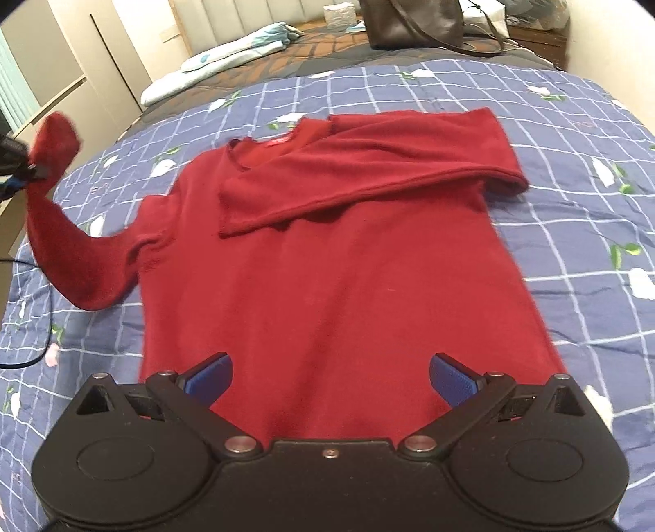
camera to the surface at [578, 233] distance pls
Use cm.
It's roughly 23.4 cm from the lens.

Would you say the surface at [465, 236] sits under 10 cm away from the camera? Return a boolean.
false

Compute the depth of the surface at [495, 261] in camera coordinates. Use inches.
9.1 in from the camera.

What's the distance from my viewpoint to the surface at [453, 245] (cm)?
I'd estimate 24.5 cm.

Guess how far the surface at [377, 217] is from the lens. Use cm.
Depth: 27.4 cm.

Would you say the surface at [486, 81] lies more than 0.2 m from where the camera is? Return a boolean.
true

